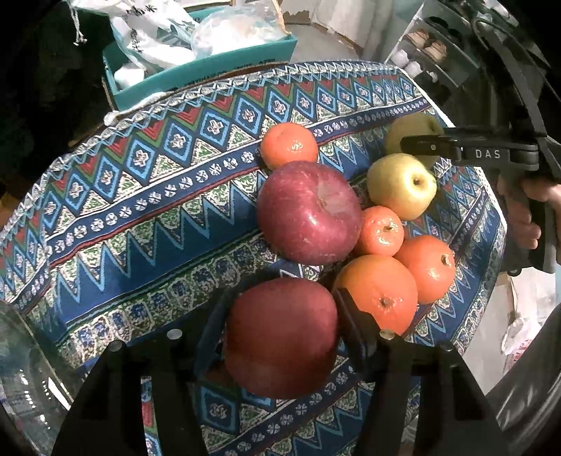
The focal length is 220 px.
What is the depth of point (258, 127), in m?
0.186
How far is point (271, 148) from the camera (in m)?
0.154
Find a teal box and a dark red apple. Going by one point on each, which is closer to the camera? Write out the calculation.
Teal box: at (195, 72), depth ≈ 24.1 cm
Dark red apple: at (308, 208), depth ≈ 11.8 cm
Comparison: 11.8 < 24.1
Closer to the camera: dark red apple
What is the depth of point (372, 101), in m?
0.236
